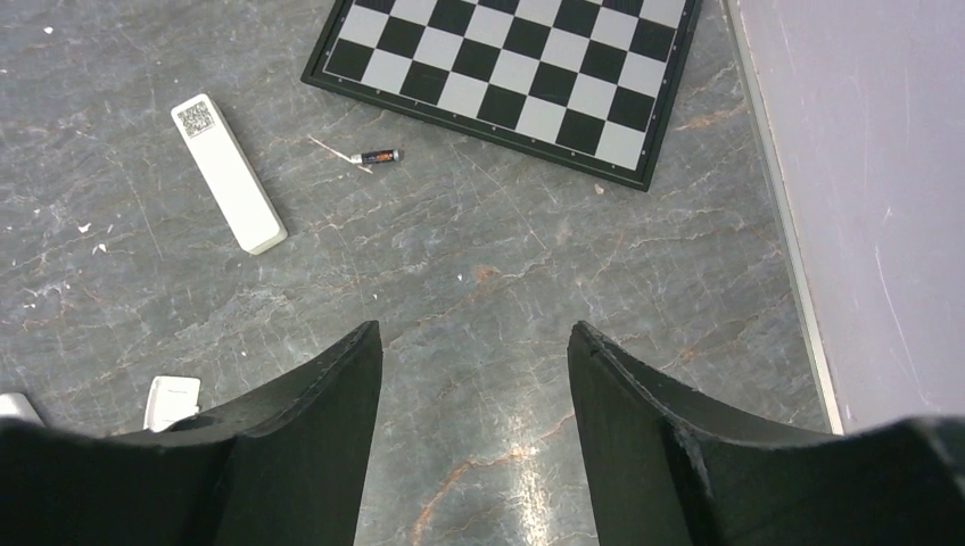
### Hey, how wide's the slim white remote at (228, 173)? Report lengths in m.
0.040 m

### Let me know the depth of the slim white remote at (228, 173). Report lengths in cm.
41.2 cm

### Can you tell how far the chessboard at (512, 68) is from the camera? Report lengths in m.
0.430 m

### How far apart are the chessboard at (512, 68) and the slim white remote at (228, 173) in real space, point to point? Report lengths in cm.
26.0 cm

